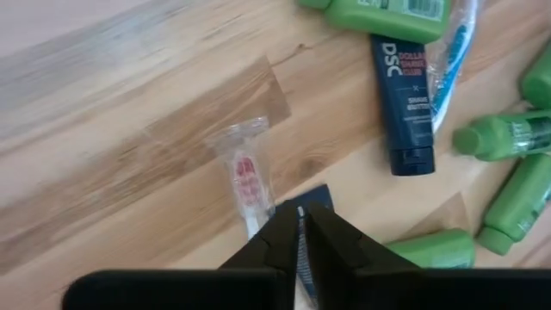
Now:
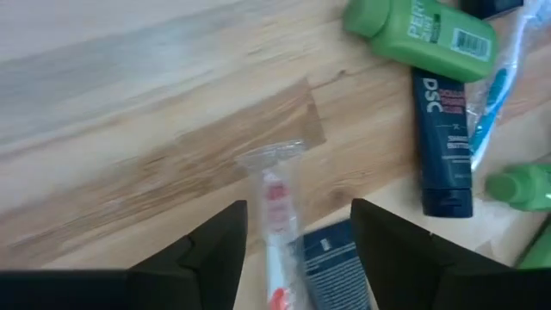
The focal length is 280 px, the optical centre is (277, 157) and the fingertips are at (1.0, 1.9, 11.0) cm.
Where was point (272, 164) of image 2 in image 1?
[239, 142]
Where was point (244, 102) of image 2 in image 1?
[207, 86]
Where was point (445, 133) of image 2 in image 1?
[405, 95]
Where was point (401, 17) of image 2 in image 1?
out of view
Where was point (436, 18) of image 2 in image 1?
out of view
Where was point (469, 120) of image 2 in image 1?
[430, 80]
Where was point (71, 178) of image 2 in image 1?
[50, 176]
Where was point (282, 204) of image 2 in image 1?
[252, 178]
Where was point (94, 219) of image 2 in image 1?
[78, 210]
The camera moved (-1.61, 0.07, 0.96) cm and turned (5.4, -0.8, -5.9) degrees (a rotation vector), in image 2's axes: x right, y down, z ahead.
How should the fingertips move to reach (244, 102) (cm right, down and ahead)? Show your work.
In image 1: (207, 86)
Lens distortion: small
With the camera's turn undone = (207, 86) rotated by (-5.4, 0.8, 5.9) degrees = (219, 107)
Shift in x = 219 - 244 = -25 px
Pixels from centre = 219 - 277 = -58 px
Depth = (focal length * move right - pixels from centre * move ahead) / shift = (280 * (-1.61) - (-58) * 0.96) / (-25) = (-450.8 - (-55.68)) / (-25) = -395.12 / (-25) = 15.8 cm
Right of the camera = (x - centre x) * depth / focal length = (244 - 277) * 15.8 / 280 = -1.9 cm
Down from the camera = (y - centre y) * depth / focal length = (102 - 157) * 15.8 / 280 = -3.1 cm
From the fingertips = (right, down, depth) - fingertips = (-1.9, -3.1, 15.8) - (1.0, 1.9, 11.0) = (-2.9, -5.0, 4.8) cm
Between the fingers? no
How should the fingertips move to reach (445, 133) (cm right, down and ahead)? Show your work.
In image 1: (405, 95)
Lens distortion: small
With the camera's turn undone = (405, 95) rotated by (-5.4, 0.8, 5.9) degrees = (412, 135)
Shift in x = 412 - 445 = -33 px
Pixels from centre = 412 - 277 = 135 px
Depth = (focal length * move right - pixels from centre * move ahead) / shift = (280 * (-1.61) - 135 * 0.96) / (-33) = (-450.8 - 129.6) / (-33) = -580.4 / (-33) = 17.6 cm
Right of the camera ~ 10.7 cm
Down from the camera ~ -1.6 cm
From the fingertips = (right, down, depth) - fingertips = (10.7, -1.6, 17.6) - (1.0, 1.9, 11.0) = (9.7, -3.5, 6.6) cm
Between the fingers? no
